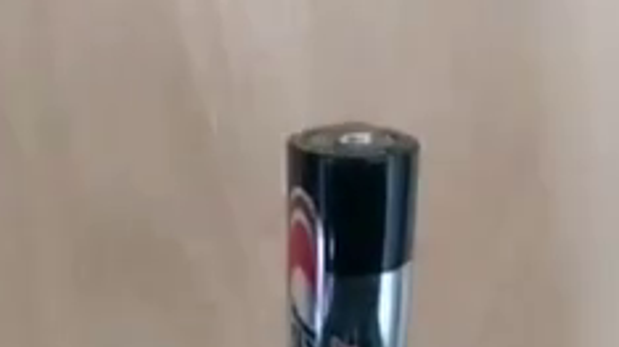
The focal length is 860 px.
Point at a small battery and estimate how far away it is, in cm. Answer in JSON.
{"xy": [350, 157], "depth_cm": 8.4}
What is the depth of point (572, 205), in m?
0.151
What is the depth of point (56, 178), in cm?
14.3
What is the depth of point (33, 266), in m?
0.146
